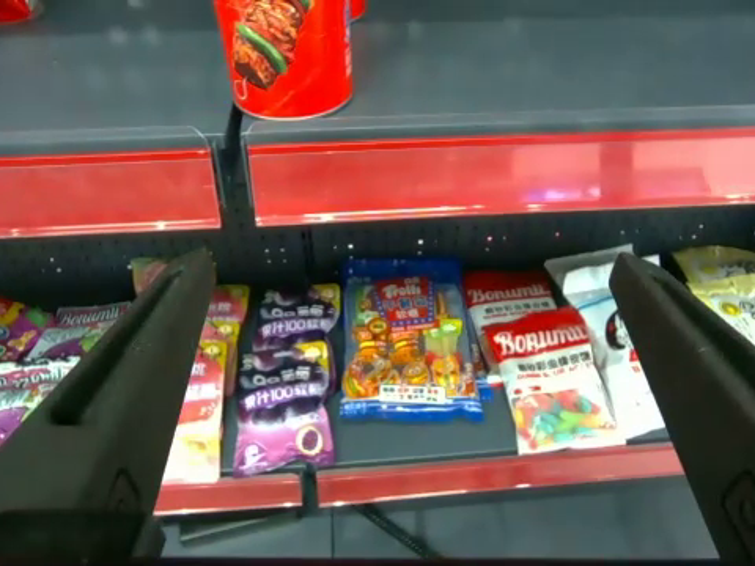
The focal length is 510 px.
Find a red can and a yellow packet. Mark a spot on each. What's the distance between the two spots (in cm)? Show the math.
Red can: at (285, 36), depth: about 22.7 cm
Yellow packet: at (749, 299), depth: about 67.5 cm
Gap across the image: about 55.1 cm
Depth gap = 67.5 - 22.7 = 44.8 cm
Distance = sqrt(gap across the image^2 + depth gap^2) = sqrt(55.1^2 + 44.8^2) = 71.0 cm
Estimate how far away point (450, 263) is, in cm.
70.5
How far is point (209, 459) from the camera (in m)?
0.546
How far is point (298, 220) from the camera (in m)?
0.257
